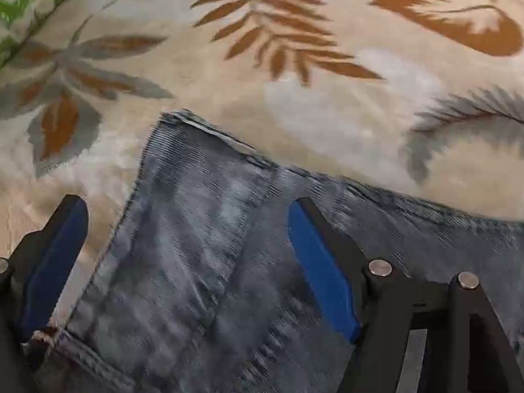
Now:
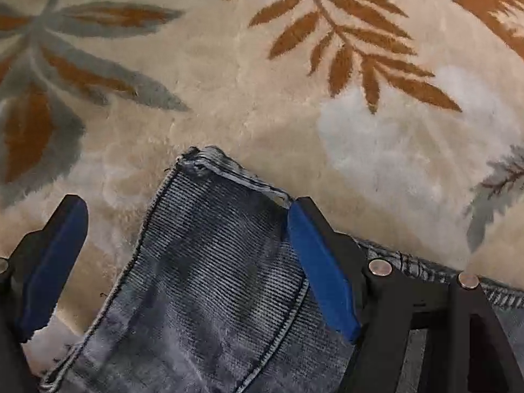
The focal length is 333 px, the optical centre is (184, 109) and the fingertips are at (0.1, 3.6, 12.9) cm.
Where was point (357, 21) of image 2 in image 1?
[289, 29]
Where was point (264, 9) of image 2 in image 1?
[221, 29]
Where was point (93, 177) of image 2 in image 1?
[108, 148]
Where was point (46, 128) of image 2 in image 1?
[73, 120]
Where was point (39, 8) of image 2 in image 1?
[65, 44]
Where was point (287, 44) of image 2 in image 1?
[239, 49]
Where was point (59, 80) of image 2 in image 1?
[82, 87]
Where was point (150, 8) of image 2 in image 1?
[144, 37]
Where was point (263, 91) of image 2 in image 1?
[223, 80]
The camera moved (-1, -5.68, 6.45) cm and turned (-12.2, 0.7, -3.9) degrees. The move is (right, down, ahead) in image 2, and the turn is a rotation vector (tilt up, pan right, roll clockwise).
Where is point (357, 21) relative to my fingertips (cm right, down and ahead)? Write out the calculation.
Same point in image 1: (289, 29)
Lens distortion: too large to triangulate
Depth ~ 15.6 cm
Right of the camera ~ 9.2 cm
Down from the camera ~ -4.7 cm
Offset = (right, down, depth) - fingertips = (9.2, -4.7, 15.6) - (0.1, 3.6, 12.9) = (9.1, -8.3, 2.7) cm
Between the fingers? no
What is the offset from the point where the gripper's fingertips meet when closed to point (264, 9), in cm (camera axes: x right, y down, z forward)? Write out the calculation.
Same point in image 1: (221, 29)
Lens distortion: small
Corrected for the turn = (221, 29) rotated by (12.2, -0.7, 3.9) degrees = (228, -48)
Disparity in y = -48 - 9 = -57 px
Pixels from centre = -48 - 109 = -157 px
Depth = (focal length * move down - pixels from centre * move ahead) / disparity = (333 * (-5.68) - (-157) * 6.45) / (-57) = (-1891.44 - (-1012.65)) / (-57) = -878.79 / (-57) = 15.4 cm
Right of the camera ~ 3.9 cm
Down from the camera ~ -4.9 cm
Offset = (right, down, depth) - fingertips = (3.9, -4.9, 15.4) - (0.1, 3.6, 12.9) = (3.8, -8.5, 2.5) cm
Between the fingers? no
